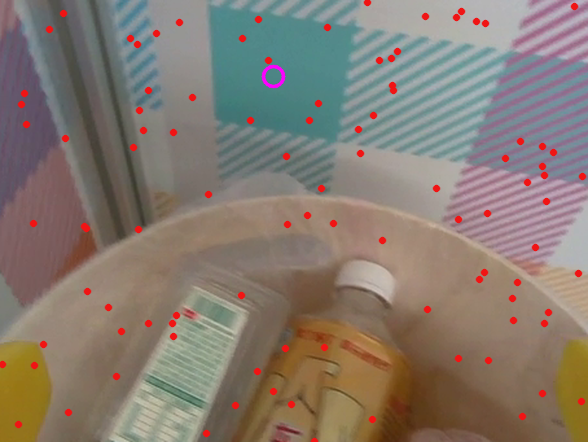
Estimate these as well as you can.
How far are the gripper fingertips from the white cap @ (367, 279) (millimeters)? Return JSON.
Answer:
{"value_mm": 169}
